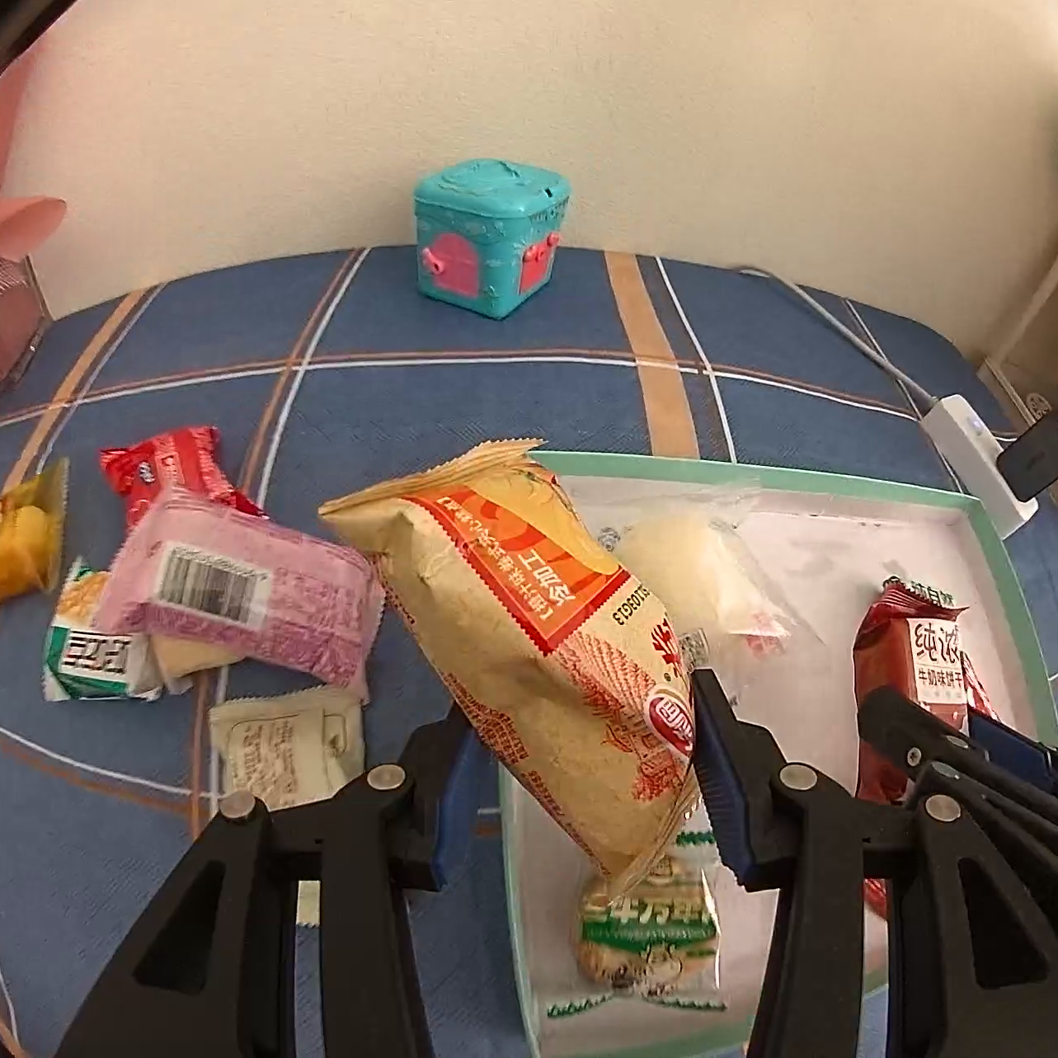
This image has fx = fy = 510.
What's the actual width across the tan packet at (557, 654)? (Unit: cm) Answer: Approximately 4.1cm.
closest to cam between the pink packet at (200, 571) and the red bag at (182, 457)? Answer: The pink packet.
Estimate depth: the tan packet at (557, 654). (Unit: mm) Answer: Approximately 84mm.
